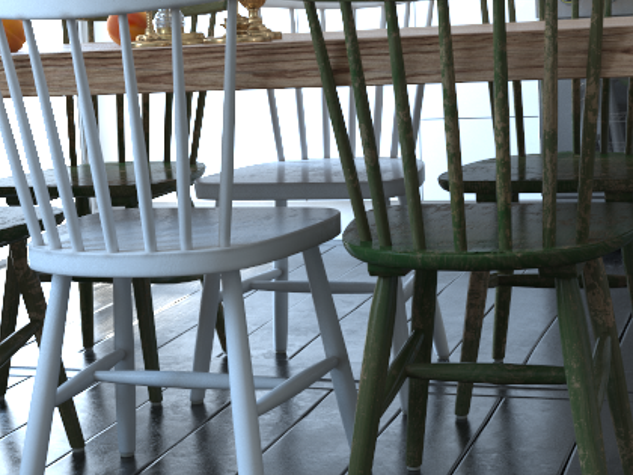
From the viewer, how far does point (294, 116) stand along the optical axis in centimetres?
440

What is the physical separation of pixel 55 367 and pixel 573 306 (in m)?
0.76

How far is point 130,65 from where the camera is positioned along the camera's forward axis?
1.72m

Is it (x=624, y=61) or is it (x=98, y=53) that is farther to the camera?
(x=98, y=53)

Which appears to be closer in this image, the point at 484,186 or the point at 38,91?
the point at 38,91

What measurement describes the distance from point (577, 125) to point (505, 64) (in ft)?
3.77

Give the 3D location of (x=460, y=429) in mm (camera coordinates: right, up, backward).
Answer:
(259, -344, -2407)

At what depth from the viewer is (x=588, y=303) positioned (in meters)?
2.02

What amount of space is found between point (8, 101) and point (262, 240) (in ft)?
42.2

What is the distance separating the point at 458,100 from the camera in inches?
166

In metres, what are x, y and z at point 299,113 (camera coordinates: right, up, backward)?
(-0.04, 0.27, -2.90)

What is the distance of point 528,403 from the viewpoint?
8.33 feet

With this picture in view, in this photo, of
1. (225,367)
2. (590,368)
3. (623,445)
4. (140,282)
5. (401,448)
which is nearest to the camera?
(590,368)

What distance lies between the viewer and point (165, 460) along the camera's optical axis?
7.61 ft

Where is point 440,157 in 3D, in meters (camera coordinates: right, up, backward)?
(0.40, 0.26, -4.26)

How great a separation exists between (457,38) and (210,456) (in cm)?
98

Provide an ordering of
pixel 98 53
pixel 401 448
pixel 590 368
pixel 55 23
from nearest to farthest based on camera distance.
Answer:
1. pixel 590 368
2. pixel 98 53
3. pixel 401 448
4. pixel 55 23

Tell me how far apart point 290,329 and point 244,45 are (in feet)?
5.05

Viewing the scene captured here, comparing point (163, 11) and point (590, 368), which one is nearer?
point (590, 368)

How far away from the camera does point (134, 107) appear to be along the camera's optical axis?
1741 mm

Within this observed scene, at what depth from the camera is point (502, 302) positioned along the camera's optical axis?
109 inches

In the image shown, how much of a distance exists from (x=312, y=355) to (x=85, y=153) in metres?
1.72

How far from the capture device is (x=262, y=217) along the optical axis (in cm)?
208
